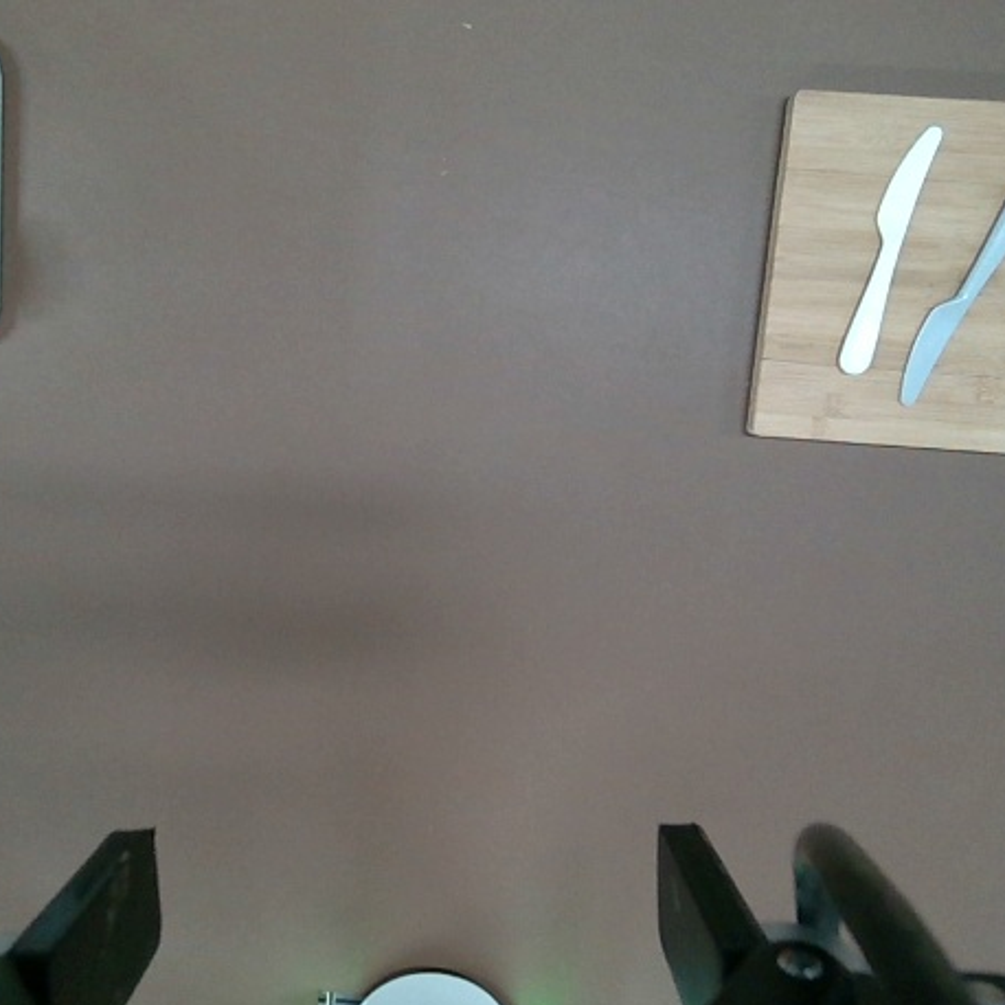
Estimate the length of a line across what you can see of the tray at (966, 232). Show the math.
Real size ≈ 24.0 cm
Edge pixels: (953, 447), (975, 101)
Apparent size = √((975 - 953)² + (447 - 101)²) = 347 px
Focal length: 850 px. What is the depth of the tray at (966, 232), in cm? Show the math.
Depth = focal length × real size / apparent size = 850 × 24.0 / 347 = 58.8 cm
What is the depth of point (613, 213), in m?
0.608
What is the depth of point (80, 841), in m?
0.718
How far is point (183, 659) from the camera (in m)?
0.682
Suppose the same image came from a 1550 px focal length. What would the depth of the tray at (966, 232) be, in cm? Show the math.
Depth = focal length × real size / apparent size = 1550 × 24.0 / 347 = 107.2 cm
